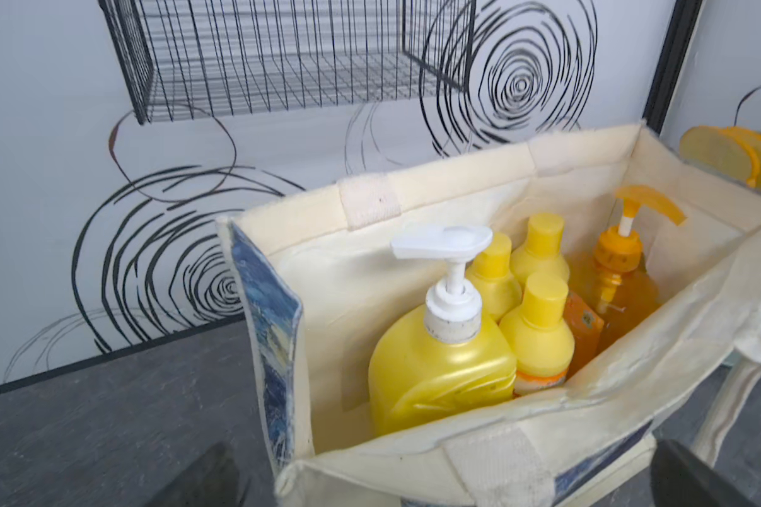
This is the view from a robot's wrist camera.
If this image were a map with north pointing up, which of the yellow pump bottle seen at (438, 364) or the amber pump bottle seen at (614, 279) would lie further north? the amber pump bottle
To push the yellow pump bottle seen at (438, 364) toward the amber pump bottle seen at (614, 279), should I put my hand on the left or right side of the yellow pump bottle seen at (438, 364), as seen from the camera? left
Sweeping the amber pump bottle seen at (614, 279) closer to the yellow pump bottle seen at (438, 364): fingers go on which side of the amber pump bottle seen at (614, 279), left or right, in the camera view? right
